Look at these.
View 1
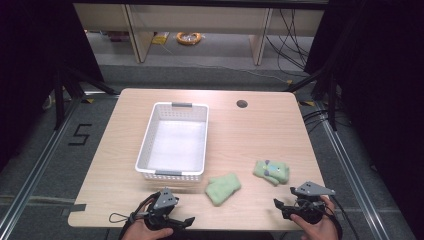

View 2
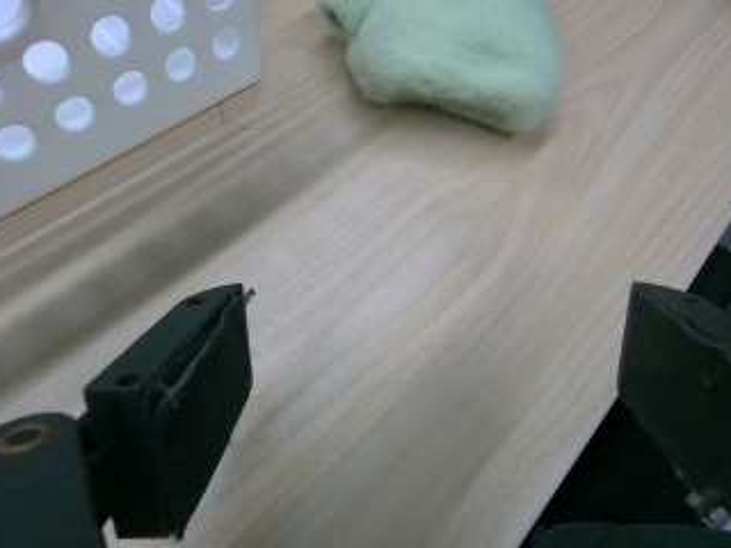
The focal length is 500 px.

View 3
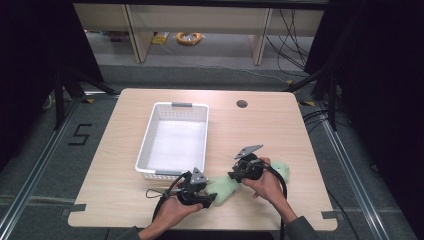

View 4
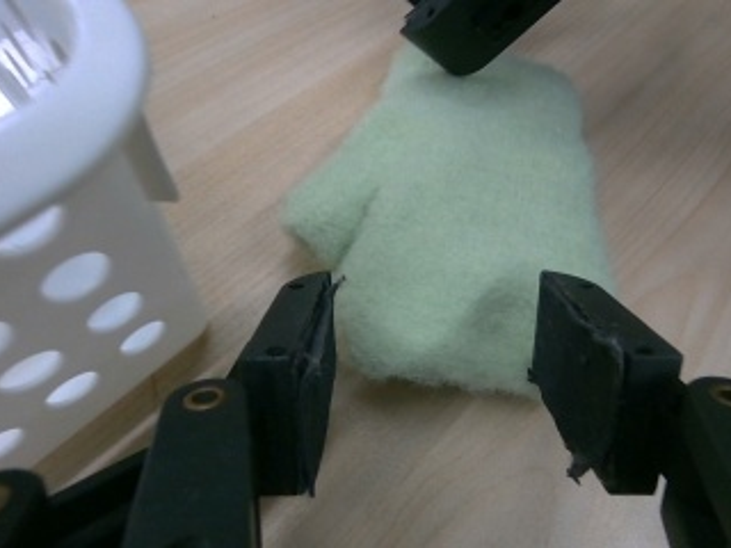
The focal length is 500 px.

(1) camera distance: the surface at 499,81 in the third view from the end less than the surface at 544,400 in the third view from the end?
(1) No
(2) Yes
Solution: 1
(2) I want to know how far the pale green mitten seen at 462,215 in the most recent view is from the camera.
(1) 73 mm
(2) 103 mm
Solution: 2
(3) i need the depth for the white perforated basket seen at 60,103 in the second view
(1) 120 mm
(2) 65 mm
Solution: 1
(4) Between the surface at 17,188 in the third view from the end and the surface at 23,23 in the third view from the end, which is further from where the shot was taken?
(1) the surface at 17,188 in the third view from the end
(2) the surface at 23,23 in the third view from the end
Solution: 1
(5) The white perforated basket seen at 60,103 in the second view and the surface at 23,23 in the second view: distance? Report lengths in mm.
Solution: 21 mm.
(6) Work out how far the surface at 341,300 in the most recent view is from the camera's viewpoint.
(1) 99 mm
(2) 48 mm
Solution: 1
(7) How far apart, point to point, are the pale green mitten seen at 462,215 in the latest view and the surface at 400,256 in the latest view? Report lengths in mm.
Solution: 16 mm.
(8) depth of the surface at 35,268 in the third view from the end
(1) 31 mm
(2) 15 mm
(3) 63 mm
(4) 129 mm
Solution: 4
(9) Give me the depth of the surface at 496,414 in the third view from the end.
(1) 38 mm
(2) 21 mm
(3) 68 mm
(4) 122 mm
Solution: 4
